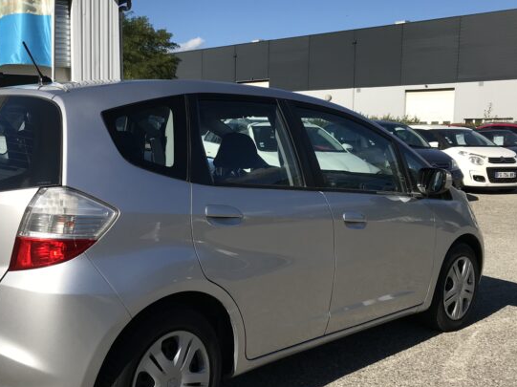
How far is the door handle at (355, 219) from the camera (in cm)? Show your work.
Endpoints: (342, 218), (366, 219)
True size ≈ 11.7 cm
Size in the image = √((366 - 342)² + (219 - 218)²) = 24 px
Focal length ≈ 620 px
Depth = focal length × true size / size in the image = 620 × 11.7 / 24 = 302.2 cm
